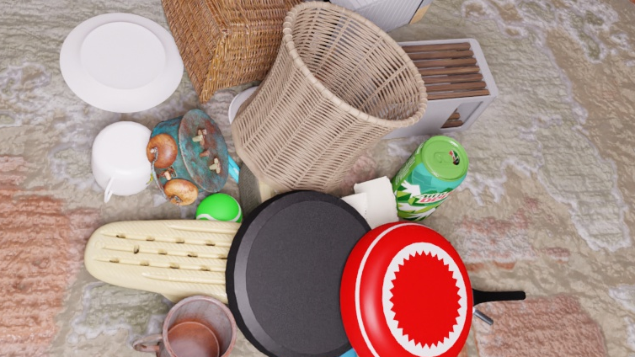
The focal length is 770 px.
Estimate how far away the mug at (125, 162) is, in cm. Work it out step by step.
Edge pixels: (121, 121), (121, 196)
Real span across the line of sight ~ 10.6 cm
Apparent span = 196 - 121 = 75 px
Distance = focal length * real span / apparent span = 770 * 10.6 / 75 = 108.8 cm
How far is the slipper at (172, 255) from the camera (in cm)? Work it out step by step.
Edge pixels: (84, 260), (226, 260)
Real span across the line of sight ~ 19.2 cm
Apparent span = 226 - 84 = 142 px
Distance = focal length * real span / apparent span = 770 * 19.2 / 142 = 104.1 cm
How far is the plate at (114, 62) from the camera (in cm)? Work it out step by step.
Edge pixels: (59, 63), (183, 64)
Real span across the line of sight ~ 19.4 cm
Apparent span = sqrt((183 - 59)**2 + (64 - 63)**2) = 124 px
Distance = focal length * real span / apparent span = 770 * 19.4 / 124 = 120.5 cm
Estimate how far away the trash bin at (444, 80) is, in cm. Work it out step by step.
Edge pixels: (475, 39), (386, 138)
Real span across the line of sight ~ 21.9 cm
Apparent span = sqrt((475 - 386)**2 + (138 - 39)**2) = 133 px
Distance = focal length * real span / apparent span = 770 * 21.9 / 133 = 126.8 cm
